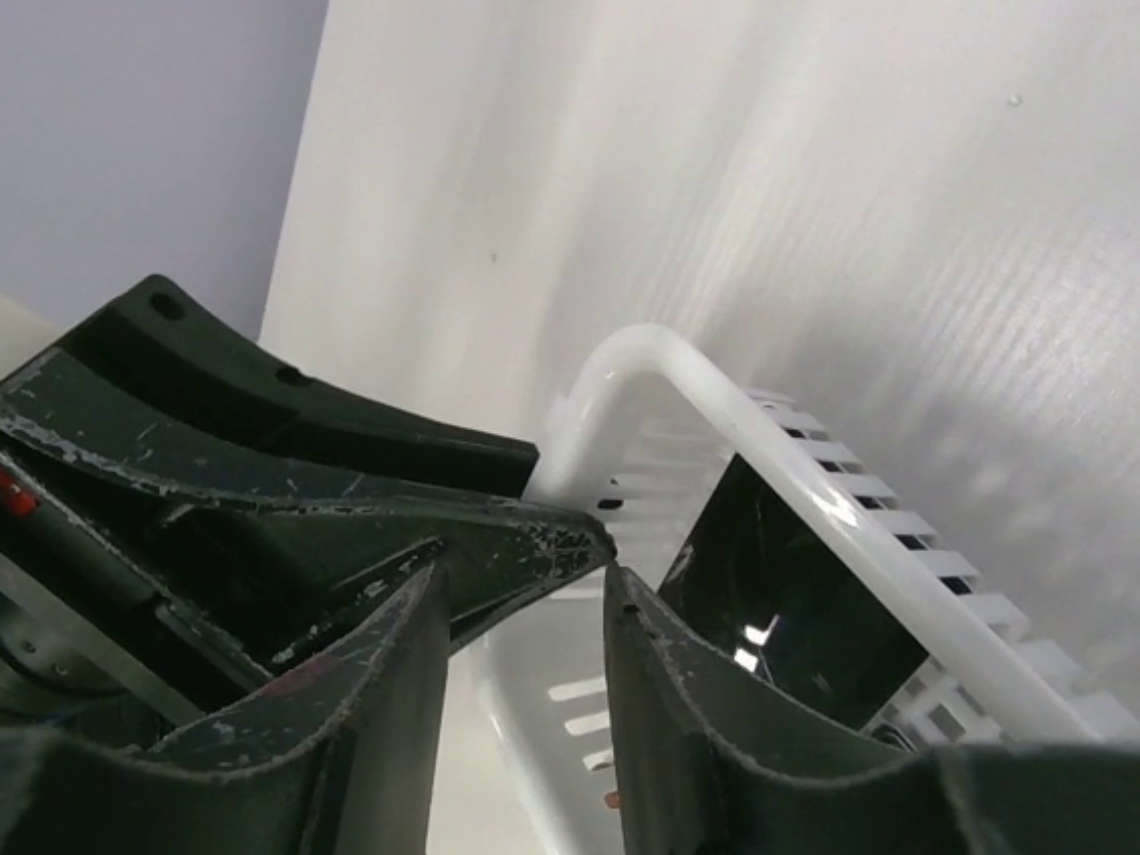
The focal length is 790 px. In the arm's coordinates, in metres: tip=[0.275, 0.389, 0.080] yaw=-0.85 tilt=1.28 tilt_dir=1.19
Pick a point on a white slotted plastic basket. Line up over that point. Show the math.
White slotted plastic basket: at (648, 430)
Going straight down, the gripper lands at: (733, 587)
Offset right in the picture ≈ 0.003 m
Offset up in the picture ≈ 0.032 m
Picture right, in the arm's axes = (cos(yaw), sin(yaw)) = (cos(-0.85), sin(-0.85)) = (0.660, -0.751)
Picture up, in the arm's axes = (-sin(yaw), cos(yaw)) = (0.751, 0.660)
Move = offset right · picture right + offset up · picture up = 0.003 · (0.660, -0.751) + 0.032 · (0.751, 0.660) = (0.026, 0.019) m
New position = tip + move = (0.275, 0.389) + (0.026, 0.019) = (0.301, 0.408) m
Distance to move = √(0.026² + 0.019²) = 0.032 m
Lined up to begin with (within 0.02 m)? 0.032 ≥ 0.02, so no
